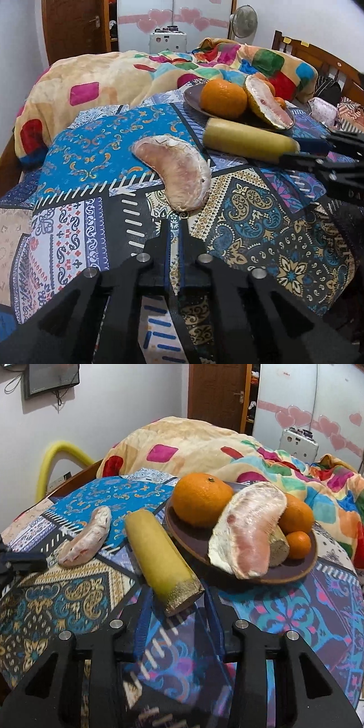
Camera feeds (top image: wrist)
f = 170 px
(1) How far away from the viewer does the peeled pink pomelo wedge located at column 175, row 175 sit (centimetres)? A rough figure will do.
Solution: The peeled pink pomelo wedge located at column 175, row 175 has a depth from the camera of 15cm.
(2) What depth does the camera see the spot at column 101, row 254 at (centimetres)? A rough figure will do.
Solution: In camera coordinates, the spot at column 101, row 254 has a depth of 11cm.
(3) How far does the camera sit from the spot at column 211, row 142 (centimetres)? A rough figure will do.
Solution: Relative to the camera, the spot at column 211, row 142 sits at a depth of 18cm.
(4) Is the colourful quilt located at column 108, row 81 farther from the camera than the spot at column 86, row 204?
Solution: Yes.
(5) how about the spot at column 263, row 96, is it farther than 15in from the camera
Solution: No.
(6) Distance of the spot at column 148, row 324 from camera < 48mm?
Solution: No.
